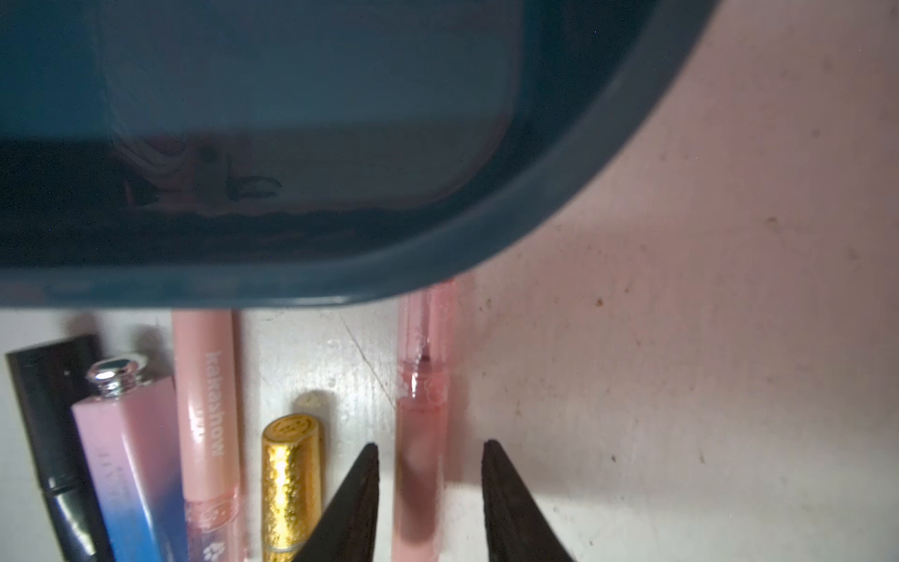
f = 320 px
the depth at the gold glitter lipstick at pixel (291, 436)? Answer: 10.6 centimetres.
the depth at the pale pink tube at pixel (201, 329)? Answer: 10.3 centimetres.
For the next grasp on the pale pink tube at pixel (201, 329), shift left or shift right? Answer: Left.
